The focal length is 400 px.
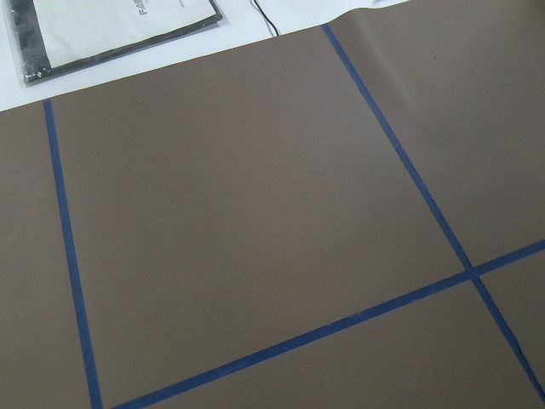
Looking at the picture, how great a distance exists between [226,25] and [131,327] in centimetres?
56.4

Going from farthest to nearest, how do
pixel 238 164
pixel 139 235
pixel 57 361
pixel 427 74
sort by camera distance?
pixel 427 74 > pixel 238 164 > pixel 139 235 > pixel 57 361

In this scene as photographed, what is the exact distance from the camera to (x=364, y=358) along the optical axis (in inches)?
15.24

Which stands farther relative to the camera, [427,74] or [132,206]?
[427,74]

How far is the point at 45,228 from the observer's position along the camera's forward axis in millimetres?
447

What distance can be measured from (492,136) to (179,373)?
45.8 centimetres

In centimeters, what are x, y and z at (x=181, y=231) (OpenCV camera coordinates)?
(-10.2, 2.8, 44.4)

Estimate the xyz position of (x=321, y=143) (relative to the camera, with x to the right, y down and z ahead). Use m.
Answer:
(0.060, -0.079, 0.494)

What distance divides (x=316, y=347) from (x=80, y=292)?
0.251 meters

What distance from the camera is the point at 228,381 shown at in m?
0.379

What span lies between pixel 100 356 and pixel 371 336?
0.268 meters

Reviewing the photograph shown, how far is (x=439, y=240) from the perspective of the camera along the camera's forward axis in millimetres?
438

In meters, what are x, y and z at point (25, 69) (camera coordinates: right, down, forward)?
(-0.422, -0.235, 0.673)

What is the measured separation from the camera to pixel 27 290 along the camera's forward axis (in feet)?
1.368

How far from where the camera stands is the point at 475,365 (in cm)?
38.4

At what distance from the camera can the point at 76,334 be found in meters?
0.398

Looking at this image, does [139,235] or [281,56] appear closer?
[139,235]

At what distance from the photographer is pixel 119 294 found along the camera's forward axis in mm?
415

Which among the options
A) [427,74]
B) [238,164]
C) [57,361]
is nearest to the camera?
[57,361]

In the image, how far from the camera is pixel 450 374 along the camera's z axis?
0.380 meters

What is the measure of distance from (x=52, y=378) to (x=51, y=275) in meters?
0.105

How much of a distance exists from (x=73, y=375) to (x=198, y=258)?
0.162 meters
